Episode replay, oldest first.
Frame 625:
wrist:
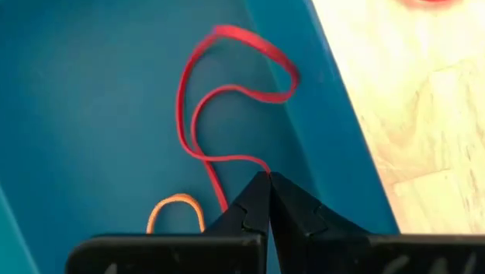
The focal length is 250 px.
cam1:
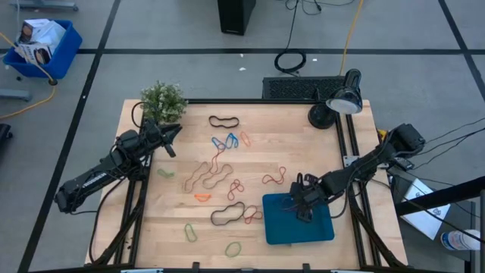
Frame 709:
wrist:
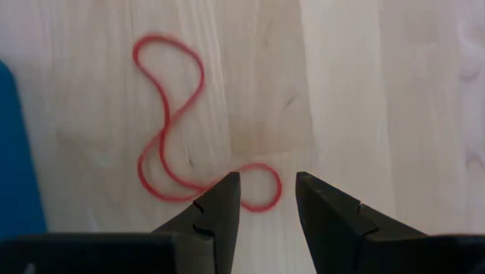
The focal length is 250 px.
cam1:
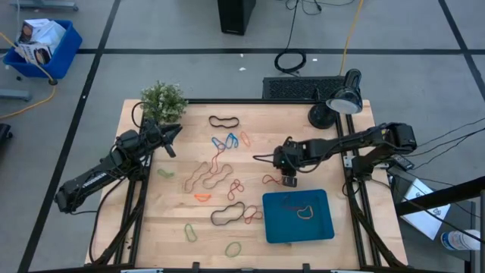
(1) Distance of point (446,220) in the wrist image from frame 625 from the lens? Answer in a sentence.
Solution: It's about 0.113 m away.
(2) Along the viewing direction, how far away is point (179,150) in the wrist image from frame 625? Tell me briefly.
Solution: About 0.127 m.
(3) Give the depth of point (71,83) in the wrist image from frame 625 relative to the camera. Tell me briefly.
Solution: 0.131 m, roughly.
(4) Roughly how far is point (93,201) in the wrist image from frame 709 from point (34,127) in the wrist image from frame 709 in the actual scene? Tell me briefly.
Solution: 0.050 m
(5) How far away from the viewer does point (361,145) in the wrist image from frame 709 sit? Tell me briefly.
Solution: Estimated at 0.147 m.
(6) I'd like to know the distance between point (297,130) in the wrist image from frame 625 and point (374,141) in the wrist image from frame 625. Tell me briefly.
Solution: Just about 0.035 m.
